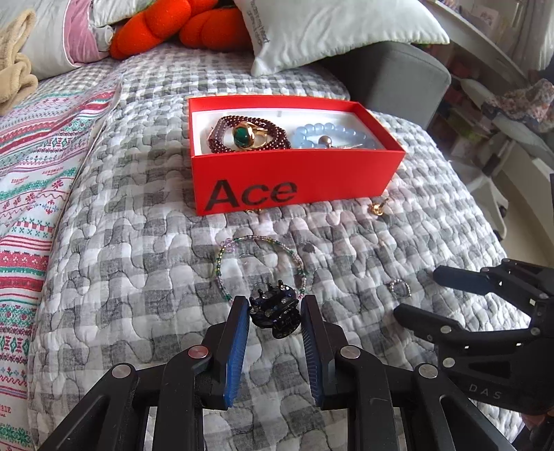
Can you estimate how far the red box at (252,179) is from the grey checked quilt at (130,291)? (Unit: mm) 115 millimetres.
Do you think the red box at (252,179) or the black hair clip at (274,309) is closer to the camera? The black hair clip.
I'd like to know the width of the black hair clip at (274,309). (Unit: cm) 2.3 centimetres.
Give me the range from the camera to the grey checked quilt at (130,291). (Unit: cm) 14.4 centimetres.
